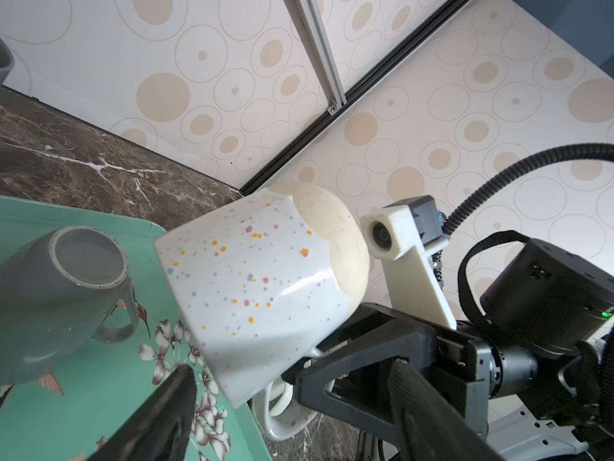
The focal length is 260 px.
What's the straight-line gap from fingertip to the tray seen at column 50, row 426? Measure in mm. Digits only.
Answer: 225
Lateral shift needed to align the end effector with the speckled mug seen at column 265, row 266? Measure in mm. Digits only. Positive means right.
Answer: -11
How far is the speckled mug seen at column 265, row 266 in front of your fingers, counting only the gripper's forward direction? Measure in mm. Digits only.
Answer: 28
